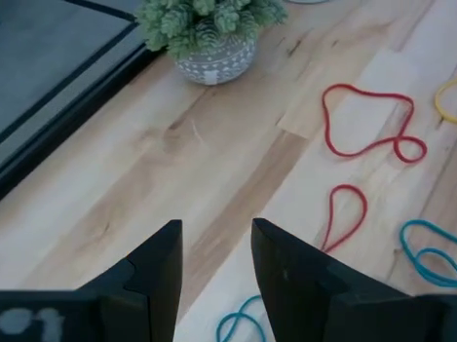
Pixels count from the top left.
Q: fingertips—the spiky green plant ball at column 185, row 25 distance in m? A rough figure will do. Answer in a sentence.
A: The gap is 0.22 m.
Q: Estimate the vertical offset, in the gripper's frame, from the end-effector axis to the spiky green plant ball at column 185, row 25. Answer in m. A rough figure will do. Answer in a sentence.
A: Go 0.09 m up.
